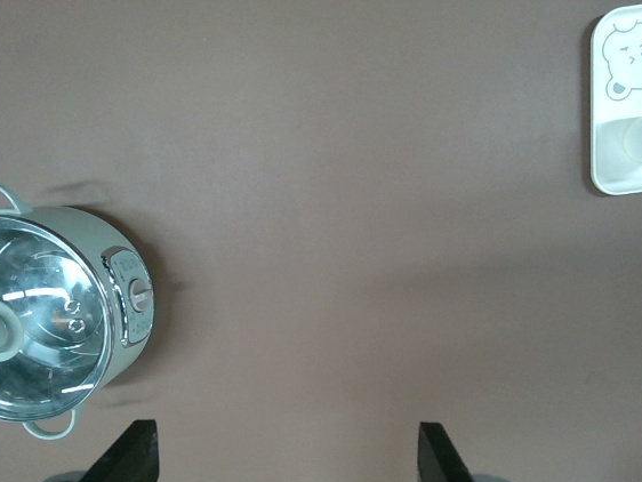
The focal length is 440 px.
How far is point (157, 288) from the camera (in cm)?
62.2
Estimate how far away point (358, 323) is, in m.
0.622
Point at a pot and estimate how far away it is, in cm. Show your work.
Position in the image: (51, 294)
Endpoints: (2, 419), (72, 208)
Size in pixels = √((72 − 2)² + (419 − 208)²) = 222 px
Physical size ≈ 26.5 cm
Depth = focal length × physical size ÷ size in pixels = 440 × 26.5 ÷ 222 = 52.5 cm
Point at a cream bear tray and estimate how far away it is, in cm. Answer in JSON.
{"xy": [635, 37], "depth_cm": 53.8}
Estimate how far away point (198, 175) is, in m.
0.590
